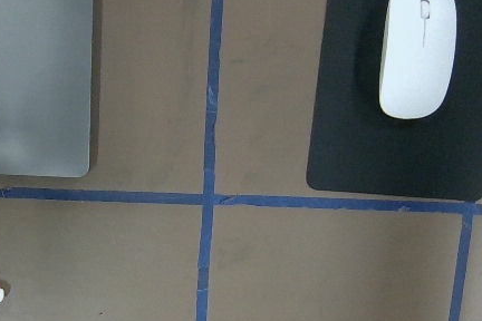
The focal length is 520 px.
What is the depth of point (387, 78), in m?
0.427
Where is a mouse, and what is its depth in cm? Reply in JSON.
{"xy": [421, 20], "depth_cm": 41.7}
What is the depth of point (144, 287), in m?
0.475
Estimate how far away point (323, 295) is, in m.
0.480
